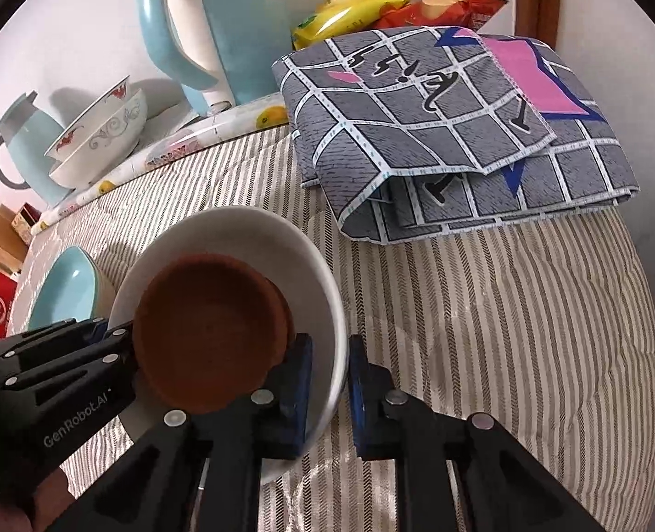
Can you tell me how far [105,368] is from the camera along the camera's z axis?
7.5 centimetres

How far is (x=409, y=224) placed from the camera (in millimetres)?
161

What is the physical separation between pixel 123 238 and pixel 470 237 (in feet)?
1.015

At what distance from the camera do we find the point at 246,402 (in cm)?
7.3

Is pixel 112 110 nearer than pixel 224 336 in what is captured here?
No

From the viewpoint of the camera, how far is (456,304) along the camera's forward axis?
0.144m

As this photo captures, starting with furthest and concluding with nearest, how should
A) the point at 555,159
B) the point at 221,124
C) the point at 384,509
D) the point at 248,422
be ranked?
the point at 221,124 > the point at 555,159 > the point at 384,509 > the point at 248,422

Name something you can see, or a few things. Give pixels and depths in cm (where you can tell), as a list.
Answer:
- folded grey checked cloth [461, 133]: 15.9 cm
- white plate [250, 233]: 12.5 cm
- brown bowl [209, 331]: 11.8 cm
- light blue kettle [222, 32]

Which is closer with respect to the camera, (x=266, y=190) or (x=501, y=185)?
(x=501, y=185)

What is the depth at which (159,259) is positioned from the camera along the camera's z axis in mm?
128

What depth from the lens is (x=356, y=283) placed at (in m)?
0.161

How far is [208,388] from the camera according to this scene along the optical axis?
108 mm

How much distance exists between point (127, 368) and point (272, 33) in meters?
0.314

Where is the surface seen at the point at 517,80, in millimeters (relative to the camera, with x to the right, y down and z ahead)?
(143, -142, 143)

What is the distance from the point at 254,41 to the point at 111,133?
215 mm

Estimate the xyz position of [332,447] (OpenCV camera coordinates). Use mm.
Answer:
(2, 93, 124)

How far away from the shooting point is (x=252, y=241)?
0.128m

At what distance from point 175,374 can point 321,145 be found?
13.7cm
